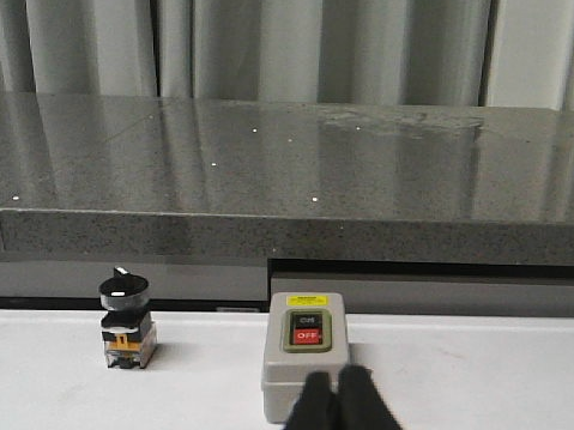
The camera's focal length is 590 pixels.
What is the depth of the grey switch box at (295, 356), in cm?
39.3
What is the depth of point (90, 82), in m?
1.09
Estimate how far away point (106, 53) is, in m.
1.05
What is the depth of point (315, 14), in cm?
104.5
